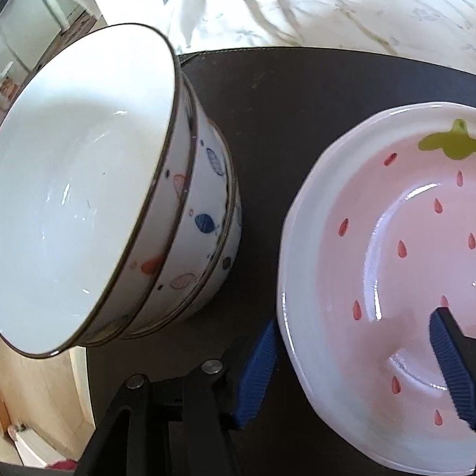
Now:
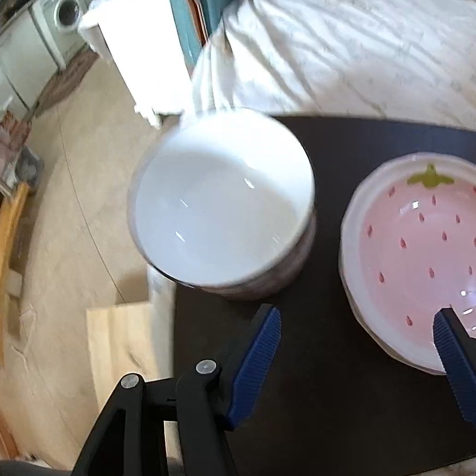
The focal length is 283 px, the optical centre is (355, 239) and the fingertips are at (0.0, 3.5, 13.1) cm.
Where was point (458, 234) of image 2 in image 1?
out of view
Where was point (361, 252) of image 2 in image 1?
[320, 259]
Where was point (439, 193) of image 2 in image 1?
[468, 168]
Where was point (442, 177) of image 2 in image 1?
out of view
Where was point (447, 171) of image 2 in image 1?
out of view
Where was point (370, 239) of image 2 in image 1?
[343, 239]
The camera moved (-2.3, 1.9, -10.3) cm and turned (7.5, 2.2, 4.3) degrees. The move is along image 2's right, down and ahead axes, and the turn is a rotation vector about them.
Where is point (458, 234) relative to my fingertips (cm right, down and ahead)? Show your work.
In image 1: out of view, so can't triangulate
Depth by eye ≈ 26.0 cm
Right of the camera ≈ 9.9 cm
Down from the camera ≈ -0.5 cm
From the fingertips = (right, down, depth) - fingertips = (9.9, -0.5, 26.0) - (0.0, 3.5, 13.1) = (9.9, -4.0, 12.9) cm
Between the fingers? no
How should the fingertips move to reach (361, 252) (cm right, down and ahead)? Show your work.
In image 1: (320, 259)
Lens distortion: small
Corrected for the turn = (320, 259) rotated by (-7.5, -2.2, -4.3) degrees = (311, 300)
Disparity in x = 311 - 361 = -50 px
Pixels from centre = 311 - 355 = -44 px
Depth = (focal length * move right - pixels from centre * move ahead) / disparity = (283 * (-2.3) - (-44) * (-10.3)) / (-50) = (-650.9 - 453.2) / (-50) = -1104.1 / (-50) = 22.1 cm
Right of the camera = (x - centre x) * depth / focal length = (361 - 355) * 22.1 / 283 = 0.5 cm
Down from the camera = (y - centre y) * depth / focal length = (252 - 239) * 22.1 / 283 = 1.0 cm
From the fingertips = (right, down, depth) - fingertips = (0.5, 1.0, 22.1) - (0.0, 3.5, 13.1) = (0.5, -2.5, 9.0) cm
Between the fingers? no
